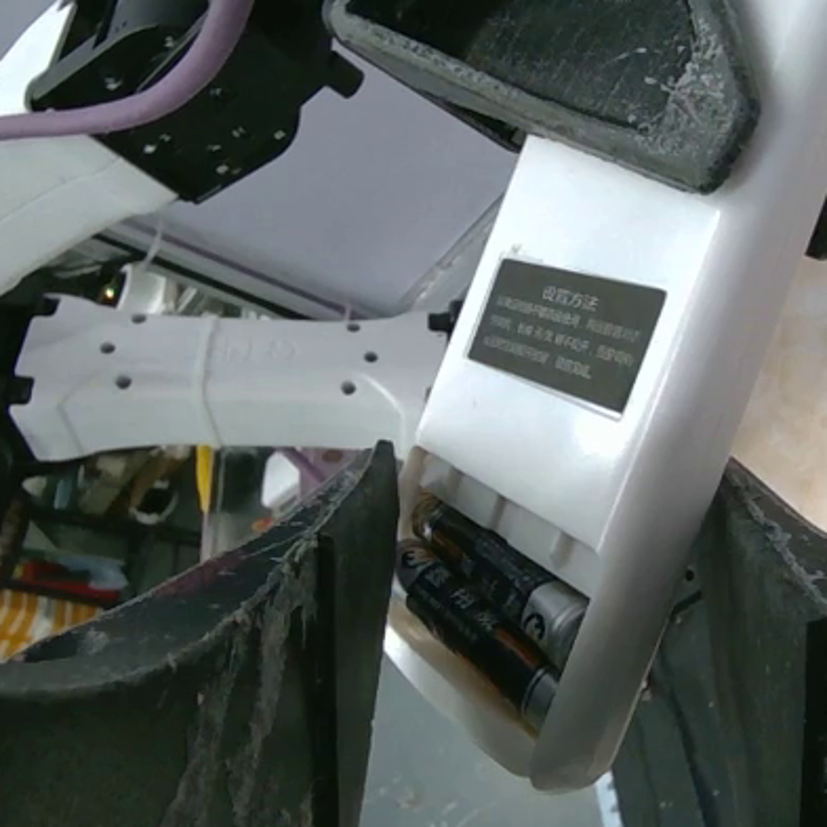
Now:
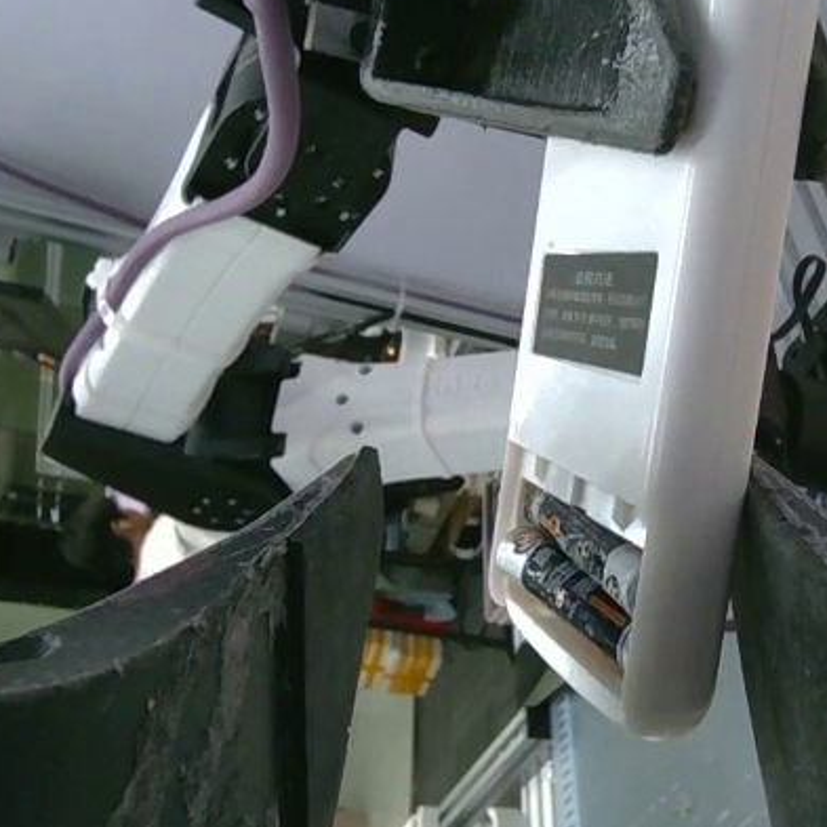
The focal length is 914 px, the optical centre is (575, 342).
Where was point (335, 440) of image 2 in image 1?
[95, 393]
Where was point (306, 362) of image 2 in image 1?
[64, 301]
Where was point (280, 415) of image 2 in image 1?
[28, 357]
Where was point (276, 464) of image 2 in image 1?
[16, 411]
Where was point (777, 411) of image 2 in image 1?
hidden
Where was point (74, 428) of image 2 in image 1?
out of view
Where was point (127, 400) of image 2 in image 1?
out of view
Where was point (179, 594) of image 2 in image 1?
on the gripper
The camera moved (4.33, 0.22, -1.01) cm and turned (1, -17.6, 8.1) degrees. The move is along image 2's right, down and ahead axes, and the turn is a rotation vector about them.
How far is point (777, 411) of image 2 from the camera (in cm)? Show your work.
Same point in image 1: hidden, so can't triangulate
Estimated depth: about 46.4 cm
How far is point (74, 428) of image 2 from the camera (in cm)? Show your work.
Same point in image 1: out of view, so can't triangulate
Estimated depth: about 42.0 cm
